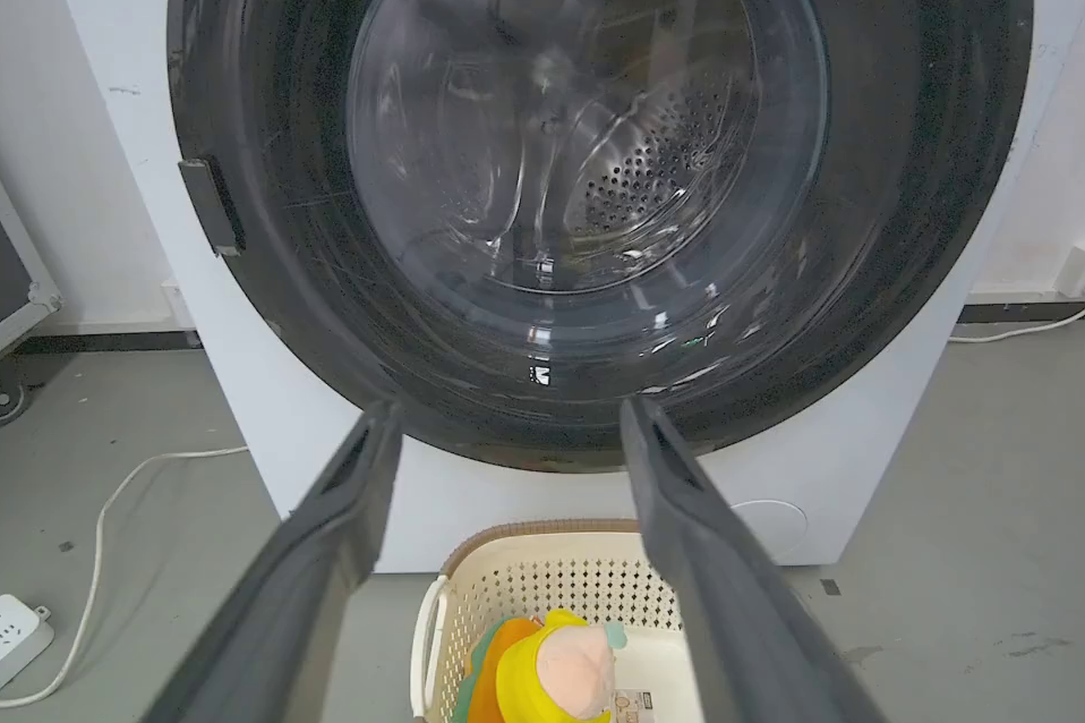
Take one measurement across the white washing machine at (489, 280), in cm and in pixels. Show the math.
Actual span ≈ 59.0 cm
Endpoints: (178, 280), (972, 280)
Apparent span = 972 - 178 = 794 px
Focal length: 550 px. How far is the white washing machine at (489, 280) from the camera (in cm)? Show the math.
Distance = focal length × actual span / apparent span = 550 × 59.0 / 794 = 40.9 cm
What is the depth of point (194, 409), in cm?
96.6
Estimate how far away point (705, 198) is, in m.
0.41
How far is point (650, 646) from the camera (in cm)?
57.1
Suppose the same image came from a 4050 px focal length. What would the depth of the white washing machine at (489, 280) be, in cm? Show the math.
Distance = focal length × actual span / apparent span = 4050 × 59.0 / 794 = 300.9 cm
